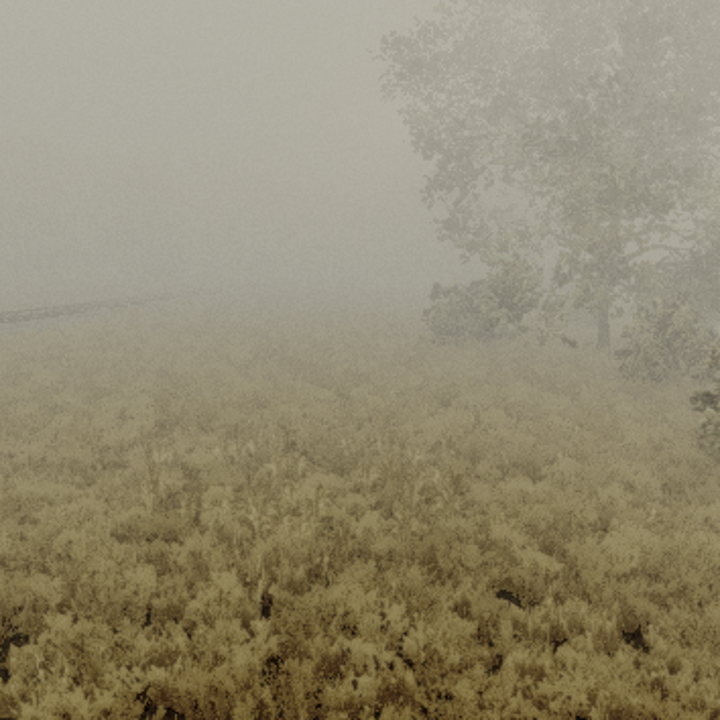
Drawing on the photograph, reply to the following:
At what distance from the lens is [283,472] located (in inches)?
407

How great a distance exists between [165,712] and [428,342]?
70.0 ft

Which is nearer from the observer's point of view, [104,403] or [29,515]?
[29,515]

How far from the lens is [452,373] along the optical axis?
18839 mm

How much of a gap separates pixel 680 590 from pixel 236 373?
13.9 metres

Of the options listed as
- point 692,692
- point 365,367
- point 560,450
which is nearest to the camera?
point 692,692

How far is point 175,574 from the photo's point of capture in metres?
7.13

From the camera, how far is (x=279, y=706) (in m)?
5.19

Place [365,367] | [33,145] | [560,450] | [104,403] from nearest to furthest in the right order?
[560,450] < [104,403] < [365,367] < [33,145]

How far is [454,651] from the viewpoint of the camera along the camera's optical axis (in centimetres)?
543

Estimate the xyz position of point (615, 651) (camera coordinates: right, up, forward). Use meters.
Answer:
(2.41, -2.77, 5.86)

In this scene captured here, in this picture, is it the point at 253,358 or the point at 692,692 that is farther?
the point at 253,358

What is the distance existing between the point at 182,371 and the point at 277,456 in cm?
935

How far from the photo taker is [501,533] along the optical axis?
7.72m

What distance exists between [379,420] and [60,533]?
6.64 m

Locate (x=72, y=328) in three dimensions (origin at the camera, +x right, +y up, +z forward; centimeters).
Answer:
(-1184, 116, 2745)

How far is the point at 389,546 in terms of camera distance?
8.07 metres

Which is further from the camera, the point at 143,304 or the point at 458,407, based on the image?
the point at 143,304

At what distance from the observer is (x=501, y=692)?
491 centimetres
